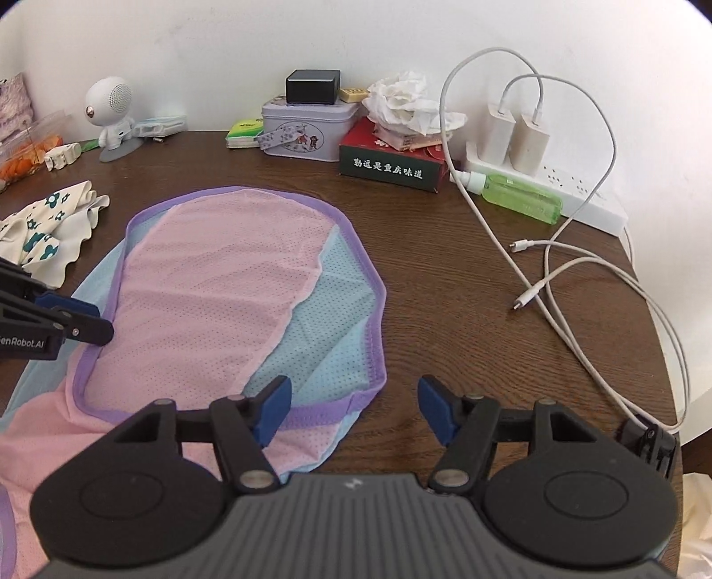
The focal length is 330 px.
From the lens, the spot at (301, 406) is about 17.1 centimetres away.
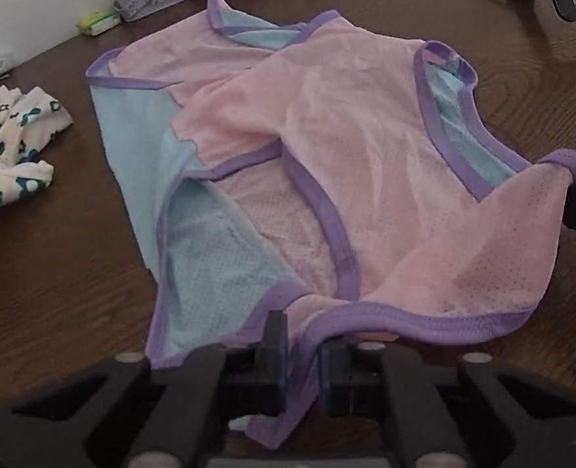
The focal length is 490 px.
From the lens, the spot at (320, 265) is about 23.5 centimetres away.
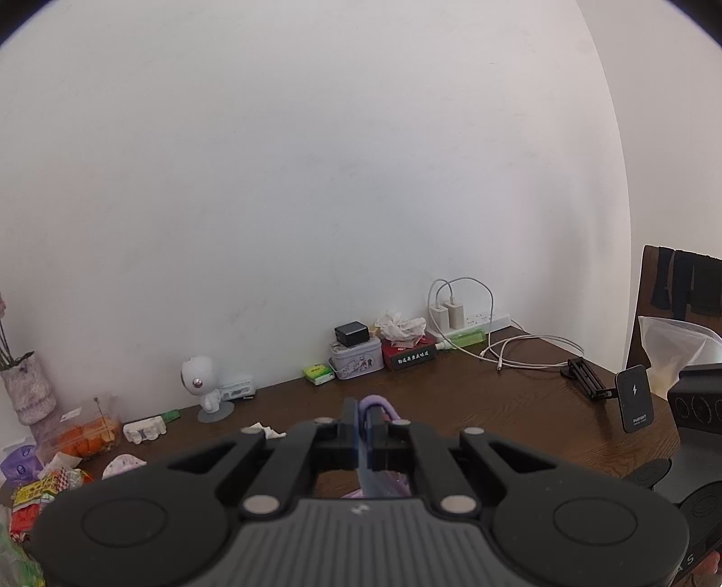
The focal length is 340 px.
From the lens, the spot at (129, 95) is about 46.5 centimetres away.
